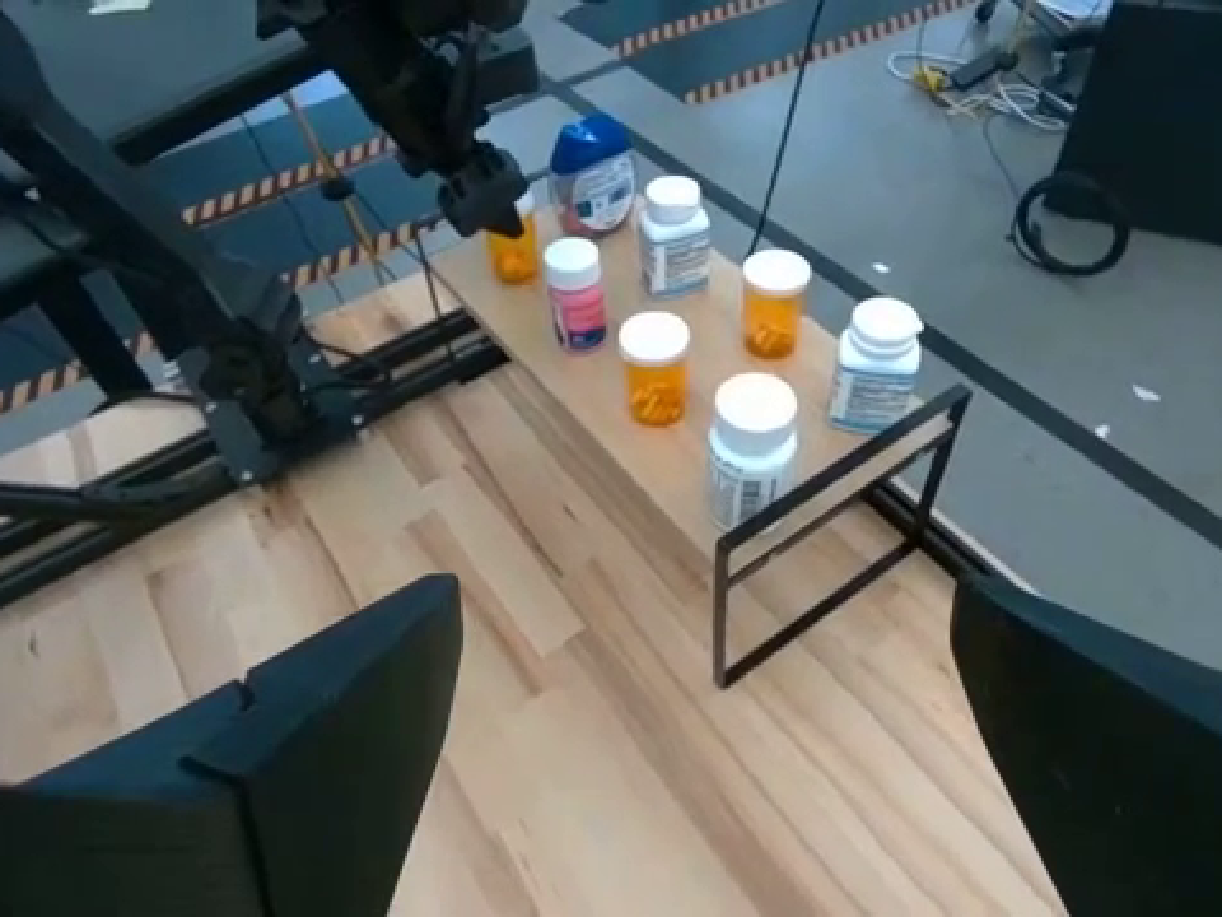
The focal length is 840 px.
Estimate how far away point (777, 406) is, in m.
0.45
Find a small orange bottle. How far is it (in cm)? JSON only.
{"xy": [518, 255], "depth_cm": 65.7}
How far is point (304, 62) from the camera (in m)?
1.04
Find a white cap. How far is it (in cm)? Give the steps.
Location: (653, 334)
Endpoints: (619, 338), (688, 338)
Span in the image = 688 − 619 = 69 px
Actual span ≈ 4.3 cm
Distance = focal length × actual span / span in the image = 840 × 4.3 / 69 = 52.3 cm
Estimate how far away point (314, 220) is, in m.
2.47
